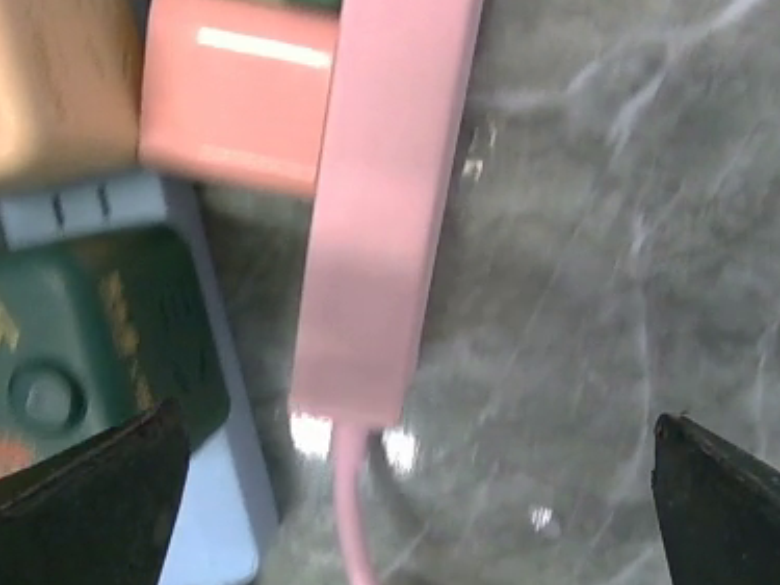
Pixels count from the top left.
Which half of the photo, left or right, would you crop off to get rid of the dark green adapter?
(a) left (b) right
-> (a)
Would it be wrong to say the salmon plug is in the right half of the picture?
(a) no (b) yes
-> (b)
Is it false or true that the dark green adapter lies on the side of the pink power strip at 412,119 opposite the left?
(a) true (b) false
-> (b)
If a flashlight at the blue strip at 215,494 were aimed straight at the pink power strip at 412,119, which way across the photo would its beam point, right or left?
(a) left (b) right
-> (b)
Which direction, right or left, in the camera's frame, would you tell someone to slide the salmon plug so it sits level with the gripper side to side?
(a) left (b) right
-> (b)
